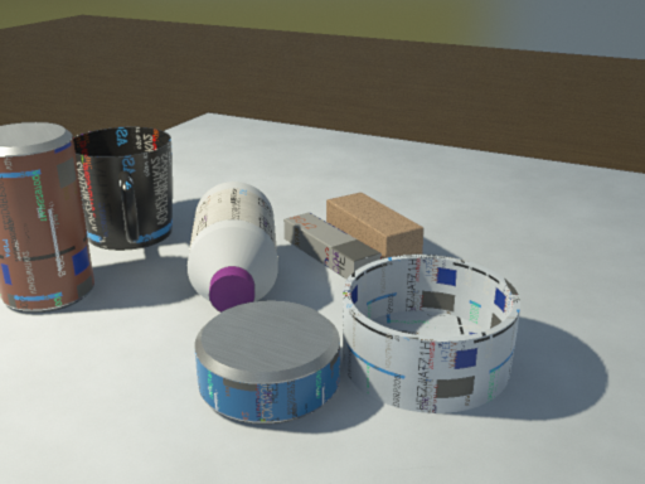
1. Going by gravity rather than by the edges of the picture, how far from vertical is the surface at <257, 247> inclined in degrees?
36
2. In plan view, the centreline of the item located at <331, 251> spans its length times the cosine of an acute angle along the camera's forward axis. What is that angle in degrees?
35
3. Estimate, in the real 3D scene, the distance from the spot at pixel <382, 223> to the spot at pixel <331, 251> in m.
0.05
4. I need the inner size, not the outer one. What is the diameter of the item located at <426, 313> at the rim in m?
0.10
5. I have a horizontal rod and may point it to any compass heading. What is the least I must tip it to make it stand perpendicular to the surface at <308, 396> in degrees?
0
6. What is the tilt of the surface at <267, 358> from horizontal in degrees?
0
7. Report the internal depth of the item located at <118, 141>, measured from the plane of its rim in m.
0.08
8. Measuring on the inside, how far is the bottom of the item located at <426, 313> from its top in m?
0.04
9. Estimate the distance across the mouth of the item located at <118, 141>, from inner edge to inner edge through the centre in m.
0.08
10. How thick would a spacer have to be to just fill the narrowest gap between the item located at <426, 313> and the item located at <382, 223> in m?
0.07
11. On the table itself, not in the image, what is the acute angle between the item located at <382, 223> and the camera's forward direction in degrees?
30
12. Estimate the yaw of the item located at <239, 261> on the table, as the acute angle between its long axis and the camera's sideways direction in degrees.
85
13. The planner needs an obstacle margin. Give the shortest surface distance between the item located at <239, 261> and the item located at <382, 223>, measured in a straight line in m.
0.06
